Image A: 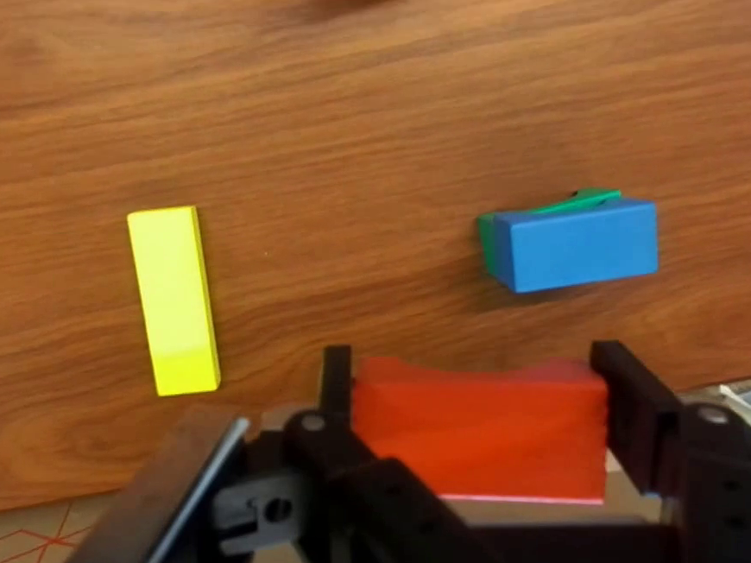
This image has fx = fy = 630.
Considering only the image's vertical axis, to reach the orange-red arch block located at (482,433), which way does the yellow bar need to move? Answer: down
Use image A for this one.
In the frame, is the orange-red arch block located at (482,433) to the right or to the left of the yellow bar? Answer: right
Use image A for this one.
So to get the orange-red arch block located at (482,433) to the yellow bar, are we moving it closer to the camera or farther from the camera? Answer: farther
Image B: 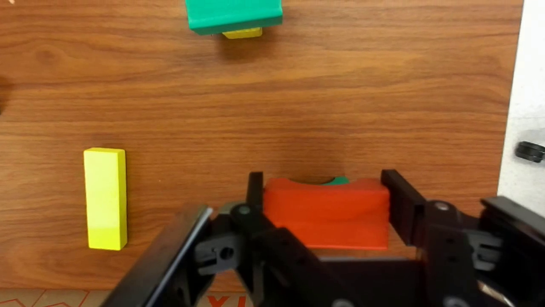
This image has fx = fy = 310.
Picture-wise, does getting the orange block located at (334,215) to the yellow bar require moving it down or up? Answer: up
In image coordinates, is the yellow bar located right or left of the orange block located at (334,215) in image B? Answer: left
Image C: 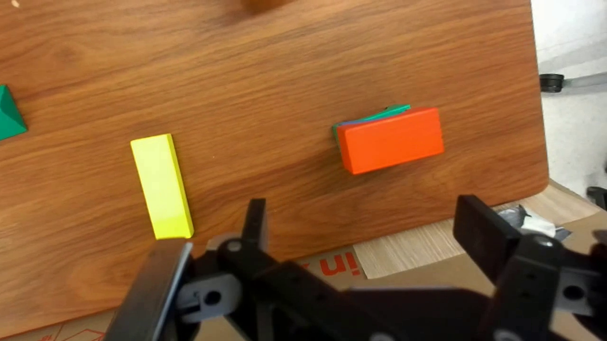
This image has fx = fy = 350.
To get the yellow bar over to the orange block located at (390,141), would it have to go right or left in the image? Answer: right
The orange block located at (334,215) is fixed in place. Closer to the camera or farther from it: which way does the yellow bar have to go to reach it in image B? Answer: closer
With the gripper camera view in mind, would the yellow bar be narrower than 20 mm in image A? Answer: no
